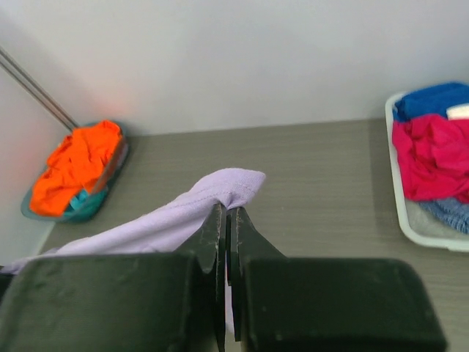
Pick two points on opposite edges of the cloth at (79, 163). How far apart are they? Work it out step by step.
Actual span ≈ 32.5 cm
Edges: (52, 215), (102, 121)
Apparent span = √((102 − 52)² + (215 − 121)²) = 106 px
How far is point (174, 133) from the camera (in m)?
0.921
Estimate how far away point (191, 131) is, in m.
0.902
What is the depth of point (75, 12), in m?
0.634
